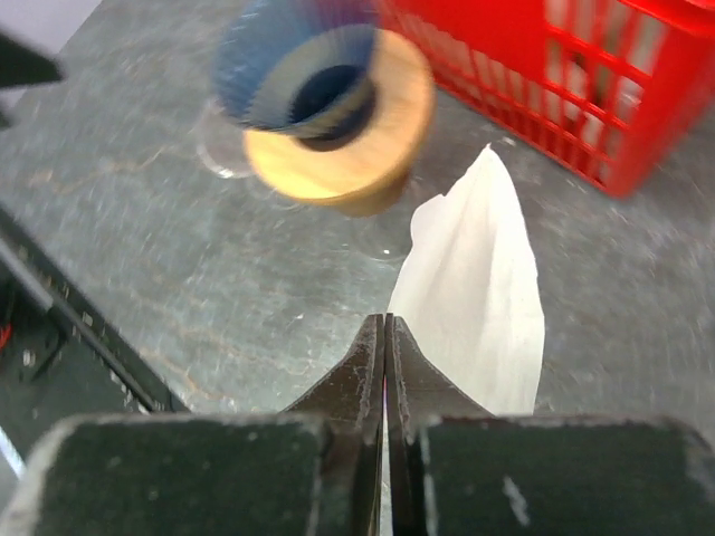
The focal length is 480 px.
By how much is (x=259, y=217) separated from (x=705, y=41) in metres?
0.377

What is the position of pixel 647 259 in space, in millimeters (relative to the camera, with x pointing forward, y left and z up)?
(337, -213, 6)

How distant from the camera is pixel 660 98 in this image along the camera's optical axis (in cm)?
21.3

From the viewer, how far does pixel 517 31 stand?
256 mm

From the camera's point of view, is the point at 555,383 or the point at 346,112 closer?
the point at 346,112

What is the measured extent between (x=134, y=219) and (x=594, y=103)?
0.457m

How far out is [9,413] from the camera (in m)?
0.496

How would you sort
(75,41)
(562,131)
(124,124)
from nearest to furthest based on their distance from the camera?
(562,131)
(124,124)
(75,41)

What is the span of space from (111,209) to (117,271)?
0.258 ft

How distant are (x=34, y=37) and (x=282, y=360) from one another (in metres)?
0.612

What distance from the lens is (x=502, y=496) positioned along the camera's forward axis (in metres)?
0.030

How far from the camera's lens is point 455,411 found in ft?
0.249

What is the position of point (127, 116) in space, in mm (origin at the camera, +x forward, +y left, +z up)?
(583, 268, 178)

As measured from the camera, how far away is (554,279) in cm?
35.6

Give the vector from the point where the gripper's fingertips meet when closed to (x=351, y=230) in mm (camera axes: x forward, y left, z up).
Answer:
(281, 13, 51)

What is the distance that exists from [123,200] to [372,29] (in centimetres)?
39.0

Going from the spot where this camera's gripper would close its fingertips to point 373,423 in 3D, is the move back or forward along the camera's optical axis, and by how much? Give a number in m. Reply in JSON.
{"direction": "back", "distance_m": 0.078}

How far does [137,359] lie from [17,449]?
144 mm

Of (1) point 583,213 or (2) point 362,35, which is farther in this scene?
(1) point 583,213

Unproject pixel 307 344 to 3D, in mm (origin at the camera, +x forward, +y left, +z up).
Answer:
(411, 41, -65)

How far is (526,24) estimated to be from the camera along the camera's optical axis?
243 mm

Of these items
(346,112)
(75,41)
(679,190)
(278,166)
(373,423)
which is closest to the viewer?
(373,423)

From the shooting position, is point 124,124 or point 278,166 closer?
point 278,166

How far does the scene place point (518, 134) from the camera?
15.16 inches

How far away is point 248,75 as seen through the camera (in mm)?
276

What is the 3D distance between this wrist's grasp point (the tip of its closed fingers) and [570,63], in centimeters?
18.9

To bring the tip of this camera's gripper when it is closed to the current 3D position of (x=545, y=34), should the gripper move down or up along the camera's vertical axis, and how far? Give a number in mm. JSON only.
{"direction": "up", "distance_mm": 138}
